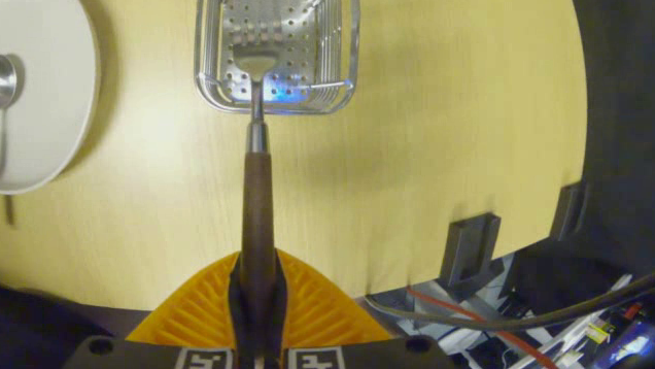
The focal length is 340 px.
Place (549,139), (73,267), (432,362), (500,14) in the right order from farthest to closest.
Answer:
(549,139)
(500,14)
(73,267)
(432,362)

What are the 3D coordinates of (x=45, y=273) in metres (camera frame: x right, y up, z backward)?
(-0.263, -0.118, -0.235)

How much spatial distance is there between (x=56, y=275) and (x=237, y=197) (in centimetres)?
20.9

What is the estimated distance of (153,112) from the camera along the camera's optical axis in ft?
0.750

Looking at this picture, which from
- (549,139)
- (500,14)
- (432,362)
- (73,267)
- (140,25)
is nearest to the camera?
(432,362)

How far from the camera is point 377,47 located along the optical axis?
0.863 ft

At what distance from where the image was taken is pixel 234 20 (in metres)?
0.215

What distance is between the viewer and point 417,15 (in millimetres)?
265

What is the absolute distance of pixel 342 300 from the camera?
0.363 ft

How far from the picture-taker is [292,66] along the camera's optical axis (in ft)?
0.788

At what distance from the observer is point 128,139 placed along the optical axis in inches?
8.98

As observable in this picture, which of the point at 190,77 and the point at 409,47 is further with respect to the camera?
the point at 409,47

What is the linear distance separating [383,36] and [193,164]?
0.202 m

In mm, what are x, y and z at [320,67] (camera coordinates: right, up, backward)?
(-3, 101, -243)

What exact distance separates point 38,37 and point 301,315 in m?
0.298

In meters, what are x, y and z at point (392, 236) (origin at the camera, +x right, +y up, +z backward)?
(0.064, -0.058, -0.319)

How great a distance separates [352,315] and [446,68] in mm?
271

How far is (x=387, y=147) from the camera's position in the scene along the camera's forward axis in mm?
291

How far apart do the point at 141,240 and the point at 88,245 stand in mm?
54

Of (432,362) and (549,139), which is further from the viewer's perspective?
(549,139)

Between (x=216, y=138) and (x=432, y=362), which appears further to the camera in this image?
(x=216, y=138)

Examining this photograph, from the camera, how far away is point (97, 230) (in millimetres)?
240

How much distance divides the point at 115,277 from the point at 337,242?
0.678 ft
